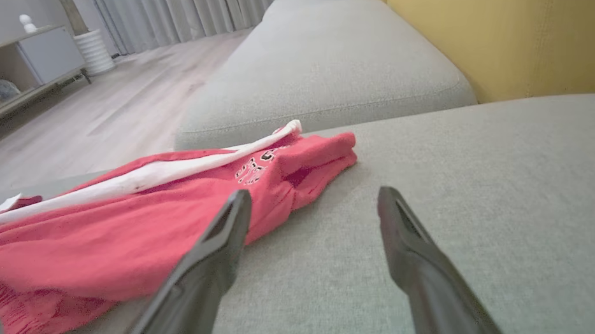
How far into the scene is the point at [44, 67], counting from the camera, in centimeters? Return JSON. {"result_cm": 228.1}
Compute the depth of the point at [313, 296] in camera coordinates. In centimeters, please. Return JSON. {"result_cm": 18.4}
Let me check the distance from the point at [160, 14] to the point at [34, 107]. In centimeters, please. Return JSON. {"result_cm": 160.6}
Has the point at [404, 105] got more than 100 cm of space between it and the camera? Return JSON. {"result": false}
